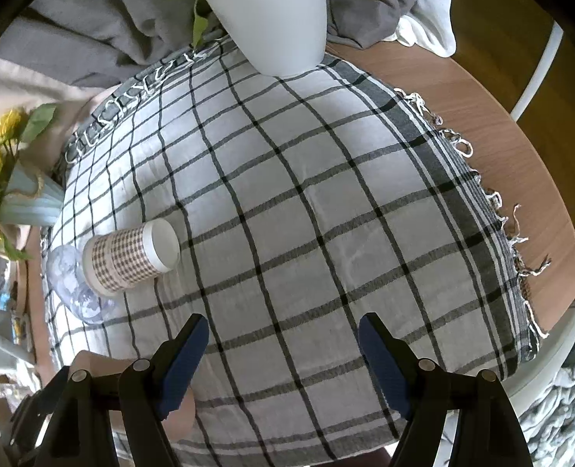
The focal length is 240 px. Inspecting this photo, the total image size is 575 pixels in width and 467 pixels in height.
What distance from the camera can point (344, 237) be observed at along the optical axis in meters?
0.198

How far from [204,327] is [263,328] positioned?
0.100 m

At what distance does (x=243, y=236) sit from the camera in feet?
0.716

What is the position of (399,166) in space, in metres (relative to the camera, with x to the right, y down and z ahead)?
(0.107, -0.067, 0.205)

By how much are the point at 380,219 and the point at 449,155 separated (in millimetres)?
111

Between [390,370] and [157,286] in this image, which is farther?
[157,286]

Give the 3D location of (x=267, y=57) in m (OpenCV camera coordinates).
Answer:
(-0.024, -0.232, 0.249)

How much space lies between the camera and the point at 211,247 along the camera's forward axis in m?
0.223

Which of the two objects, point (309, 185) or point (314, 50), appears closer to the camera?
point (309, 185)

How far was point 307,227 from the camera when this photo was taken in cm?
20.7

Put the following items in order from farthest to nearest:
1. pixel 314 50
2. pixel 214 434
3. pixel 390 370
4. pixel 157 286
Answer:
1. pixel 314 50
2. pixel 157 286
3. pixel 214 434
4. pixel 390 370

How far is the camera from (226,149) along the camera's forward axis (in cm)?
25.5

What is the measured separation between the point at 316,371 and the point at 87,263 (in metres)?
0.242

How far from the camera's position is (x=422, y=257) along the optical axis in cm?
17.8

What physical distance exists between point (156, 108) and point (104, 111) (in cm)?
14.6

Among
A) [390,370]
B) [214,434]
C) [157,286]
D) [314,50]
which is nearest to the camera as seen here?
[390,370]

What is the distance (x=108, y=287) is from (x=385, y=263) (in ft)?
0.860

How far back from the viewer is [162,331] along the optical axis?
20.9 cm

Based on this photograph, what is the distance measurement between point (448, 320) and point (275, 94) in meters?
0.311

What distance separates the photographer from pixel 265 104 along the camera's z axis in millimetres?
265

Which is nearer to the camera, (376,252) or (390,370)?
(390,370)

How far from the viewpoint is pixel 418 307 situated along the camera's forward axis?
16.8cm

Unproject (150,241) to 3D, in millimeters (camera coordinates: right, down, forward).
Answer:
(-119, 5, 182)
